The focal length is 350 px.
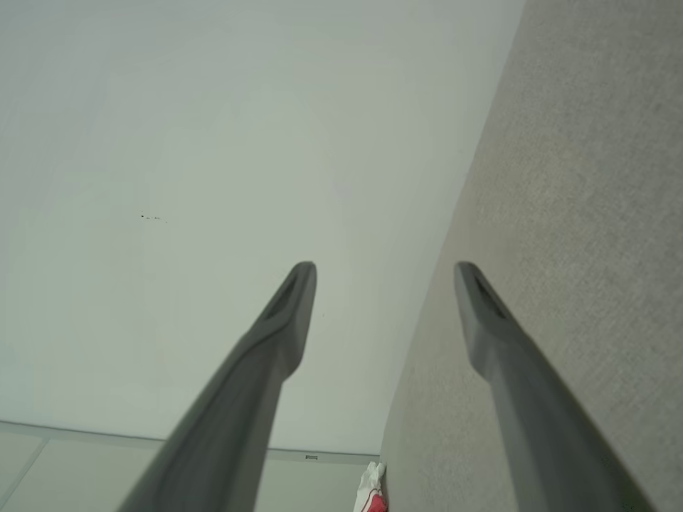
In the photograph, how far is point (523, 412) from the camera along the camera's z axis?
0.202 feet

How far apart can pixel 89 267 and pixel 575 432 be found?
36.43 inches

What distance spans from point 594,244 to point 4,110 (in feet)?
2.821

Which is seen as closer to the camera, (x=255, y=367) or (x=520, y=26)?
(x=255, y=367)

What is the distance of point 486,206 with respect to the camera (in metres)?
0.315

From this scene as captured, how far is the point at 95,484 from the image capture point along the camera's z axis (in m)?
0.949

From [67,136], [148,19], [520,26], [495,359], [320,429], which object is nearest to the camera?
[495,359]

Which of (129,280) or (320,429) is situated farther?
(320,429)

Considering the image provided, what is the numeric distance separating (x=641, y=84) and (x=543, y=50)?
122 mm

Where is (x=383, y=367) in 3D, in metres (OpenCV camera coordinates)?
(0.110, 0.287, 0.891)

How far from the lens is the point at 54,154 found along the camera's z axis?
648mm

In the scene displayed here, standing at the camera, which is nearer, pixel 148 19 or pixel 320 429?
pixel 148 19

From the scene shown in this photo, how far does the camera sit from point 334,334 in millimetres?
838

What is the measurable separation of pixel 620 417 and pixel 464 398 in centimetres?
16.7

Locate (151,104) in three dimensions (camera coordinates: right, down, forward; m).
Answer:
(-0.301, -0.242, 0.581)

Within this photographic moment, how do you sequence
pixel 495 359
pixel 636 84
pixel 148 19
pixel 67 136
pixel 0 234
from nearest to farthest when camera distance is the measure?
pixel 495 359
pixel 636 84
pixel 148 19
pixel 67 136
pixel 0 234

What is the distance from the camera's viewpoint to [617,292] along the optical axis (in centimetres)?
15.3

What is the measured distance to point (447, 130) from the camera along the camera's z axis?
21.62 inches

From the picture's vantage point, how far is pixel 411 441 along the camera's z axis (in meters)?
0.457

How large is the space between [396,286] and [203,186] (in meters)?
0.423

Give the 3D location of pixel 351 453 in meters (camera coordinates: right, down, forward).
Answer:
(0.033, 0.656, 1.154)

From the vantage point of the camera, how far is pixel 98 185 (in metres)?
0.672

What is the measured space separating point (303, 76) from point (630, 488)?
583 millimetres
